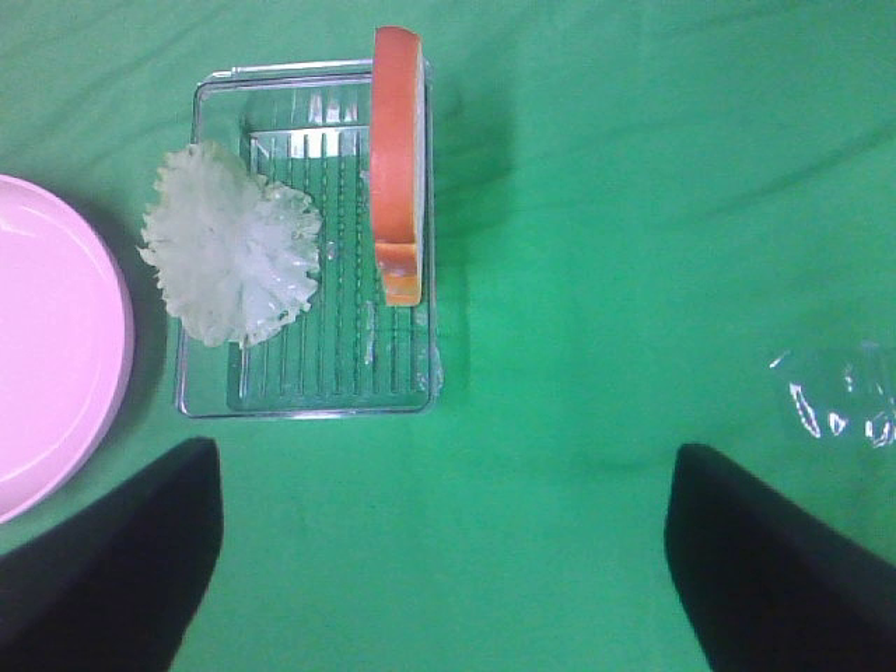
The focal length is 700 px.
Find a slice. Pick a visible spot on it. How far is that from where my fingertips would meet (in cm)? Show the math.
Where the fingertips would meet: pixel (449, 493), depth ~ 12.0 cm
Slice: pixel (399, 105), depth ~ 28.6 cm
Forward = object depth - fingertip depth = 28.6 - 12.0 = 16.6 cm
Right of the fingertips ~ -2.0 cm
Down from the fingertips ~ -11.5 cm
Distance = sqrt(forward**2 + right**2 + down**2) = sqrt(16.6**2 + (-2.0)**2 + (-11.5)**2) = 20.3 cm
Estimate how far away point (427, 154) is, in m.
0.413
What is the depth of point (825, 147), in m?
0.394
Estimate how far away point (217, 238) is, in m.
0.383
